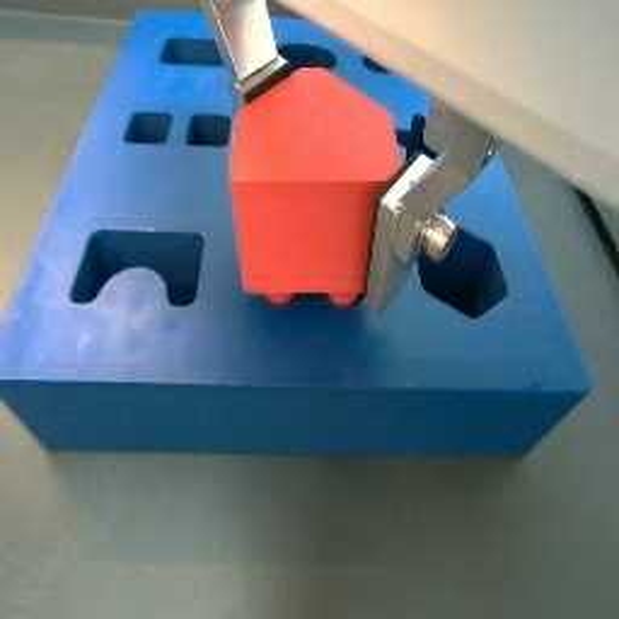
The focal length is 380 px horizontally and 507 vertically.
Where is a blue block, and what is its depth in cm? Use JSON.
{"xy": [129, 322], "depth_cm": 14.4}
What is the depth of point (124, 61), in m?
0.233
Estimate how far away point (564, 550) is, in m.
0.162
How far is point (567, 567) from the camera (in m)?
0.159
